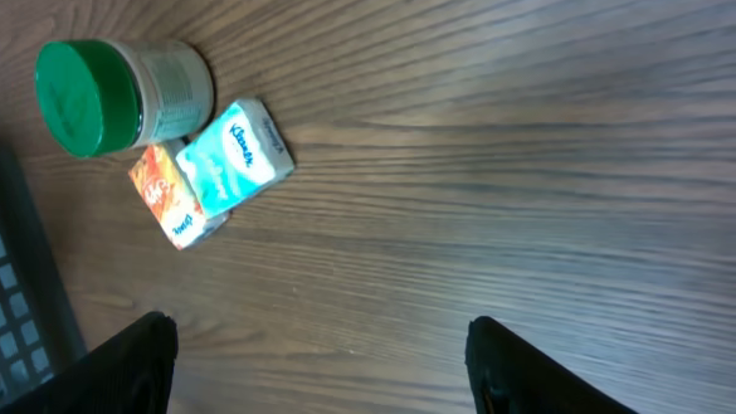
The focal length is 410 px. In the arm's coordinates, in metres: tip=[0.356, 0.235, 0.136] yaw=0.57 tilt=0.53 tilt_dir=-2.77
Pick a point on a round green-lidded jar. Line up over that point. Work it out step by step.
Round green-lidded jar: at (125, 92)
Spot straight below the gripper: (467, 176)
Offset right in the picture ~ -0.172 m
Offset up in the picture ~ 0.039 m
Picture right, in the arm's axes = (cos(yaw), sin(yaw)) = (cos(0.57), sin(0.57)) = (0.842, 0.540)
Picture up, in the arm's axes = (-sin(yaw), cos(yaw)) = (-0.540, 0.842)
Move = offset right * picture right + offset up * picture up = -0.172 * (0.842, 0.540) + 0.039 * (-0.540, 0.842) = (-0.166, -0.060) m
New position = tip + move = (0.356, 0.235) + (-0.166, -0.060) = (0.190, 0.175) m
Length of the move = sqrt((-0.166)**2 + (-0.060)**2) = 0.177 m
Lined up to begin with (within 0.02 m)? 0.177 >= 0.02, so no
